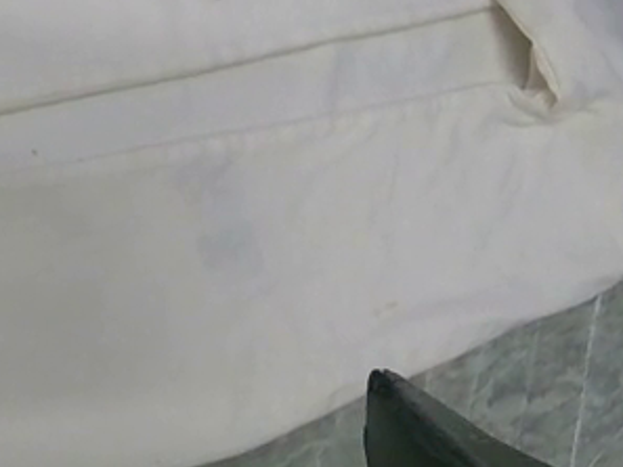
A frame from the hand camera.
Order the point at column 328, row 304 and the point at column 433, row 13 by distance to the camera: which is closest? Reply in plain English. -> The point at column 328, row 304, by the look of it.
Report the depth value at the point at column 227, row 9. Reply in plain English. -> Its depth is about 14.9 inches.
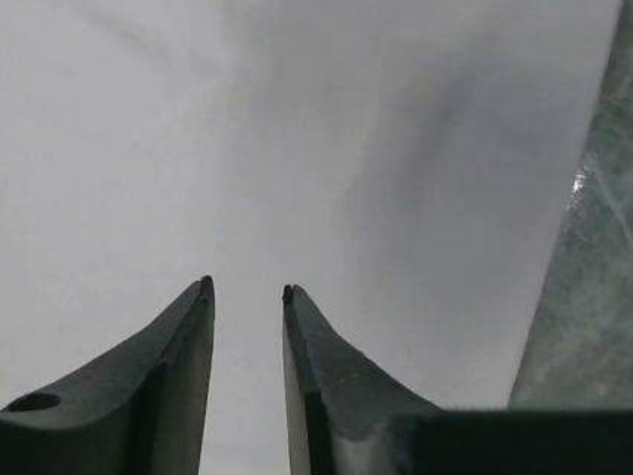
Report the depth value at the point at column 250, row 196. Reply in plain English. -> Its depth is about 9.1 inches.
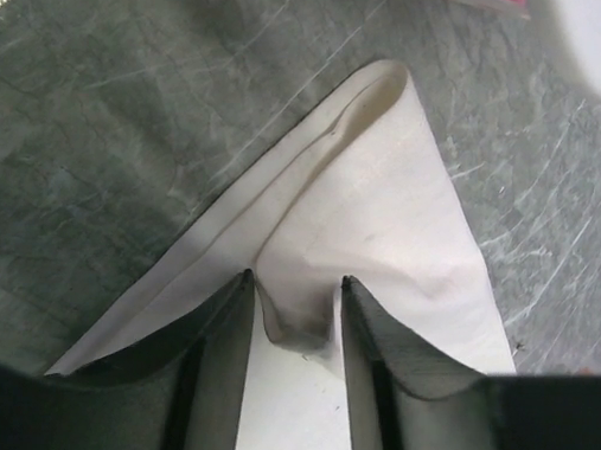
Report the depth value at the point at column 193, row 158. Reply in plain English. -> Its depth is about 5.1 inches.
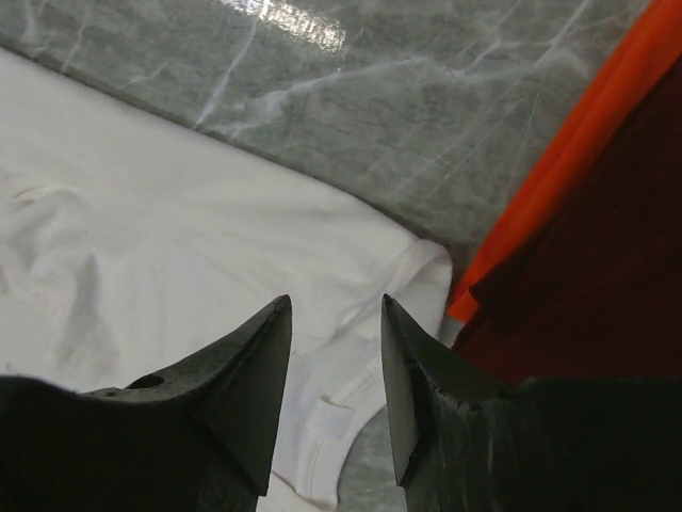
Report the depth value at the point at column 298, row 271. Reply in plain English. -> Its depth is about 9.6 inches.
